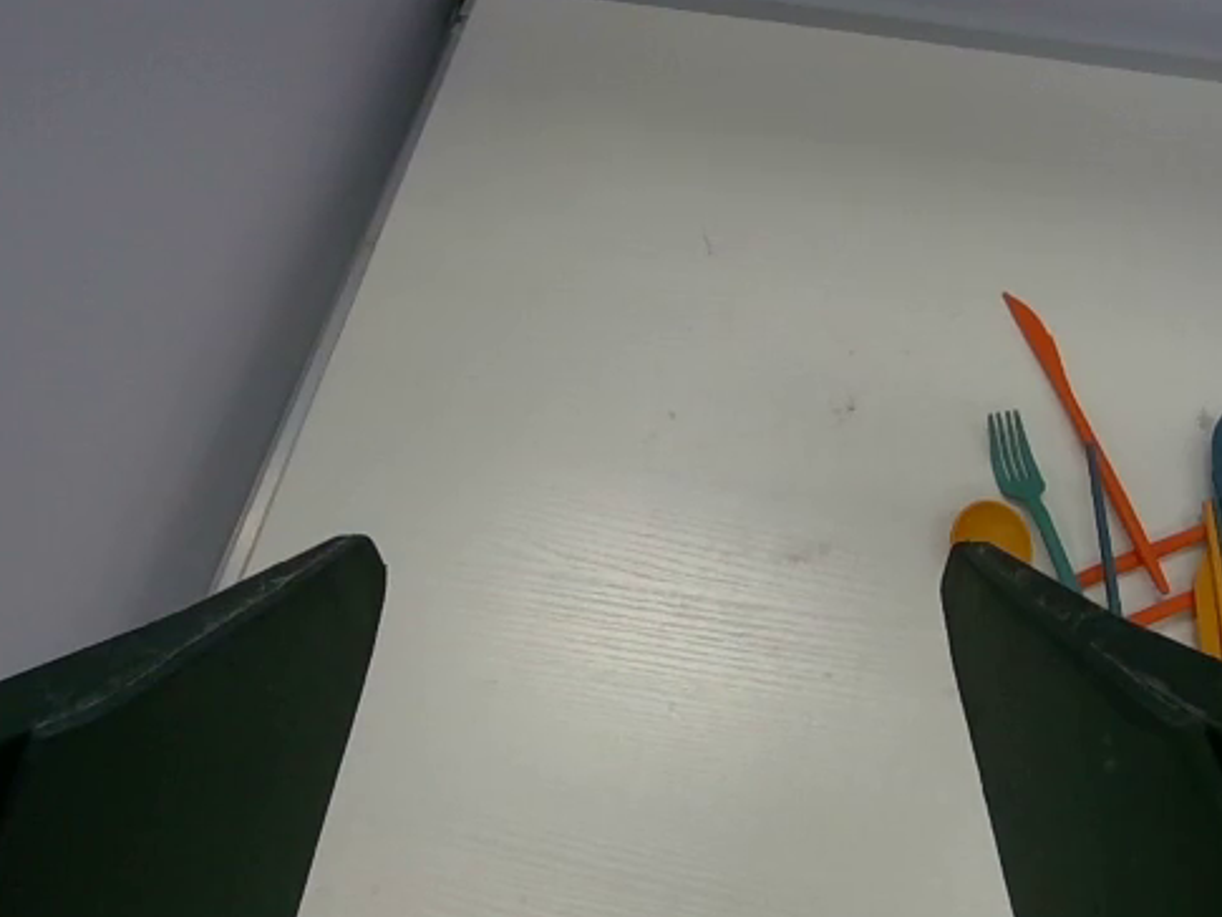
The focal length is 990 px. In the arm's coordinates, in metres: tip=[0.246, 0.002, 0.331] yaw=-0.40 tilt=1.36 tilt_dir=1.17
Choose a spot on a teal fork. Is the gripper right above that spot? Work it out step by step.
Teal fork: pixel (1019, 474)
Going straight down, the gripper lands at: (690, 822)
Gap right in the picture ≈ 0.170 m
Gap up in the picture ≈ 0.168 m
Picture right, in the arm's axes = (cos(yaw), sin(yaw)) = (cos(-0.40), sin(-0.40)) = (0.921, -0.389)
Picture up, in the arm's axes = (-sin(yaw), cos(yaw)) = (0.389, 0.921)
Move = gap right * picture right + gap up * picture up = 0.170 * (0.921, -0.389) + 0.168 * (0.389, 0.921) = (0.222, 0.089) m
Goal = tip + move = (0.246, 0.002) + (0.222, 0.089) = (0.468, 0.091) m
Distance to move = sqrt(0.222^2 + 0.089^2) = 0.239 m
Lined up (within 0.02 m)? 0.239 >= 0.02, so no
